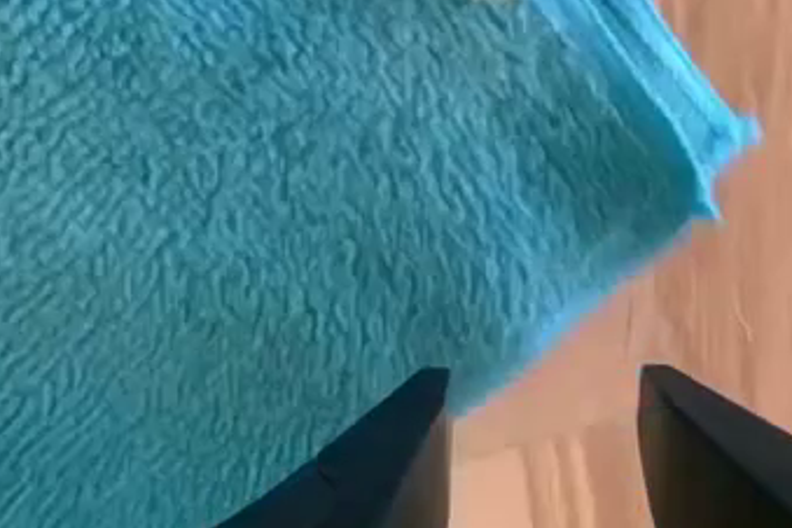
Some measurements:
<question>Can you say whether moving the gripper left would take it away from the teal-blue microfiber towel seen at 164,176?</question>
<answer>No</answer>
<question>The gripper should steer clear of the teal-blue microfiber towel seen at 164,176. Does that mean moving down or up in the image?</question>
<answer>Down</answer>
